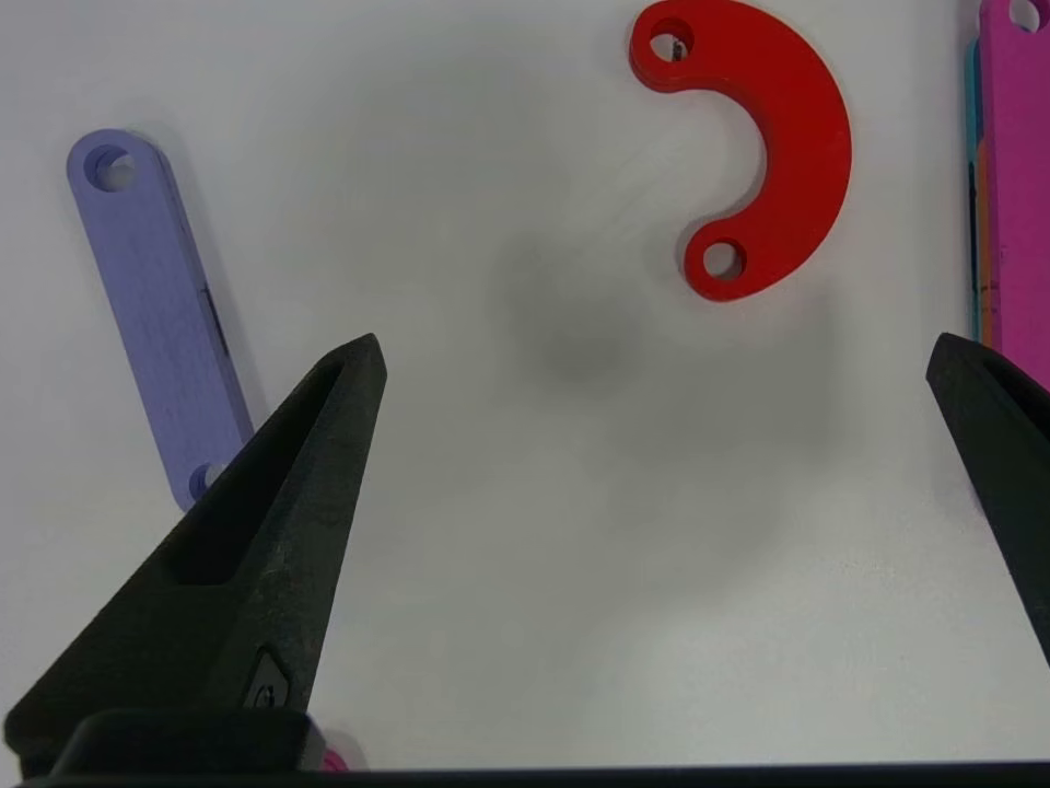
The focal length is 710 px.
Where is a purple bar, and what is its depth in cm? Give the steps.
Location: (162, 316)
Opposite edges: (119, 328), (210, 297)
Apparent span = sqrt((210 - 119)**2 + (328 - 297)**2) = 96 px
True span ~ 2.0 cm
Distance from the camera = focal length * true span / apparent span = 710 * 2.0 / 96 = 14.8 cm
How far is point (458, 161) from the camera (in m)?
0.16
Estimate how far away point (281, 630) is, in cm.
7.9
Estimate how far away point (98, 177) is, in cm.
15.2
